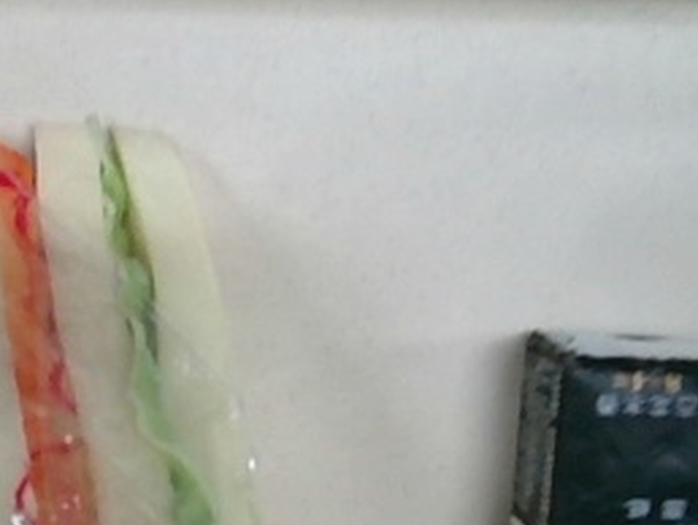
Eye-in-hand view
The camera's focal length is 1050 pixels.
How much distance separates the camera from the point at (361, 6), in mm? about 215 mm
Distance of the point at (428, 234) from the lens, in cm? about 22.1 cm
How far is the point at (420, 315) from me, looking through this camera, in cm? about 22.2 cm
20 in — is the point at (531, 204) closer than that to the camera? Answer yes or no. yes
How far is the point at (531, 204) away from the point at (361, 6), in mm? about 53 mm
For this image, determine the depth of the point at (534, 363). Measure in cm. about 22.4 cm
